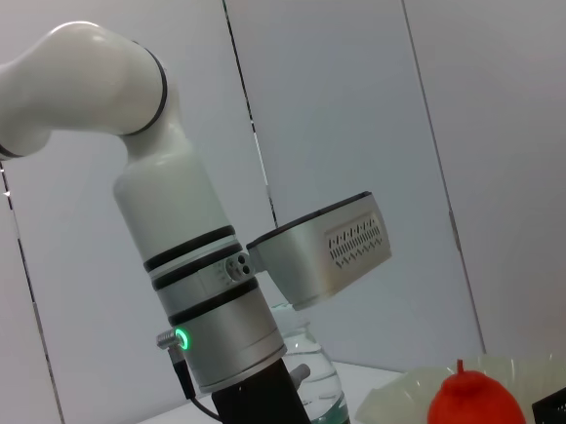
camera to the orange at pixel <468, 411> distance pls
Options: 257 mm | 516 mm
516 mm

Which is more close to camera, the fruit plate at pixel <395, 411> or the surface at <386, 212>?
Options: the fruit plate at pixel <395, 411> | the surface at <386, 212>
the fruit plate at pixel <395, 411>

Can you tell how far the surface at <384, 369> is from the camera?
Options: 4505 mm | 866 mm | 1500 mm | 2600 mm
866 mm

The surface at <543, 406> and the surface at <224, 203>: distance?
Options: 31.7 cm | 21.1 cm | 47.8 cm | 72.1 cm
72.1 cm

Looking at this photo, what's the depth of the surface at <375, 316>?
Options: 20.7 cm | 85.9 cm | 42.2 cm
85.9 cm

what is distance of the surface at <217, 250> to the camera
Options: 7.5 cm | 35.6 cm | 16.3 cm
35.6 cm

